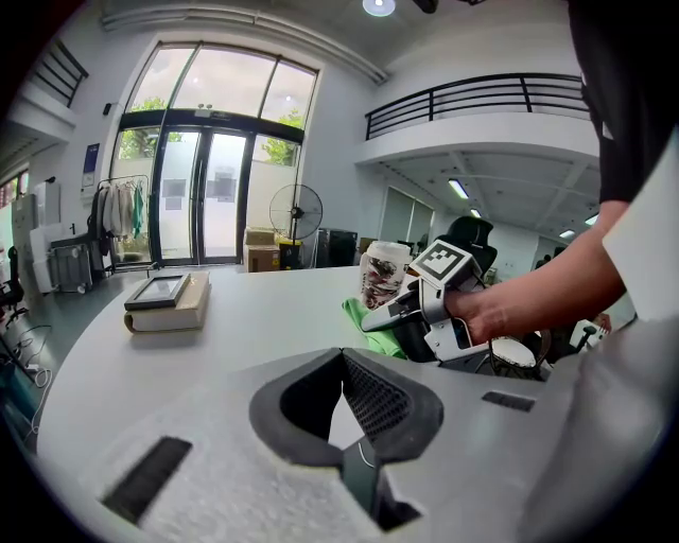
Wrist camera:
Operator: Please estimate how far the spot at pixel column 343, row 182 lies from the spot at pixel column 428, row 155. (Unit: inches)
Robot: 70.7 in
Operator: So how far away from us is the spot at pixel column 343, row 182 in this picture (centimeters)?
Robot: 316.7 cm
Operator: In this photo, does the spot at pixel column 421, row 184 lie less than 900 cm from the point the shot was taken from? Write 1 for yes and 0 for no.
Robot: 1
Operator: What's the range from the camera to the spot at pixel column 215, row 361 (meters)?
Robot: 0.197 m
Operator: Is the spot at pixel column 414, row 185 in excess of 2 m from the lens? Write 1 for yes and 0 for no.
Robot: 1
